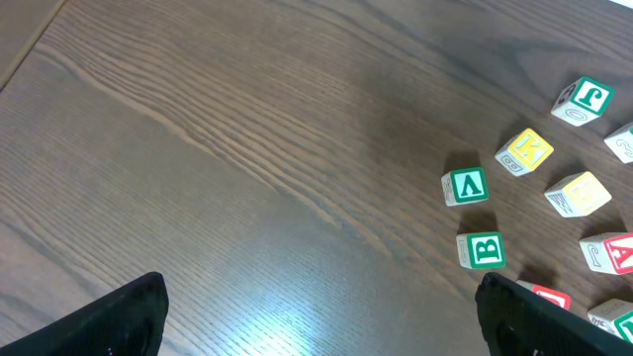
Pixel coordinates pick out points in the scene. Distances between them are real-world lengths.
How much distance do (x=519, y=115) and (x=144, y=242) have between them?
419 millimetres

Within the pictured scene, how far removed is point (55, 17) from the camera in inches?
16.29

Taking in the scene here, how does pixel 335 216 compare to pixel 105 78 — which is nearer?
pixel 335 216

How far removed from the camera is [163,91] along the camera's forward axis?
0.378 m

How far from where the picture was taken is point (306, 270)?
325mm

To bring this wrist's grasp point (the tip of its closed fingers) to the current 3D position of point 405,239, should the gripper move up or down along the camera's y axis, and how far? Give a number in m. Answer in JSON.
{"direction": "down", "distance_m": 0.027}

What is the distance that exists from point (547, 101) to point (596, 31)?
0.311 ft

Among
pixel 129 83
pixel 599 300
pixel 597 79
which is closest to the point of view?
pixel 599 300

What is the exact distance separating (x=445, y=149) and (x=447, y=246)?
98 mm

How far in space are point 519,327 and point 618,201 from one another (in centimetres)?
33.2

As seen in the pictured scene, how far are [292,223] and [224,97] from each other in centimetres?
16.5

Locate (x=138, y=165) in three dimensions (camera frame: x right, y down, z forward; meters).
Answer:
(-0.205, -0.015, 0.364)

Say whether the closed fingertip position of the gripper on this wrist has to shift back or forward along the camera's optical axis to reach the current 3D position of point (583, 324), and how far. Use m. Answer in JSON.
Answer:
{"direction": "back", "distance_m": 0.030}

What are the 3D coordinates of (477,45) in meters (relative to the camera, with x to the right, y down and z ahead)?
(0.172, -0.144, 0.346)

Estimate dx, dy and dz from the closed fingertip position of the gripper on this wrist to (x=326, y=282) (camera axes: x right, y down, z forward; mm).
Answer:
(9, 70, 225)

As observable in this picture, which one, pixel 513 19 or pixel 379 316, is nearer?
pixel 379 316

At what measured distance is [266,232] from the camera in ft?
1.101

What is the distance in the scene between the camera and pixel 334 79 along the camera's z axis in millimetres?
357

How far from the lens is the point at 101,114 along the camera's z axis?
0.382m

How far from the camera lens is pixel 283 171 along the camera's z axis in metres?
0.345

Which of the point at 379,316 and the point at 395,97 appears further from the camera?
the point at 395,97

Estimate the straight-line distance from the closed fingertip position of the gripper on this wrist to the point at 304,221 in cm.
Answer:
23.9

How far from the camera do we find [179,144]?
36.4 centimetres

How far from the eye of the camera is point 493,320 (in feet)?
0.281

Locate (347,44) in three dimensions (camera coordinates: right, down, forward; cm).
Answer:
(3.2, -15.2, 36.3)

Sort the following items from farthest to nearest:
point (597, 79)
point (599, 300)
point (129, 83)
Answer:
point (129, 83) → point (597, 79) → point (599, 300)

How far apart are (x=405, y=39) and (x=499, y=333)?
340mm
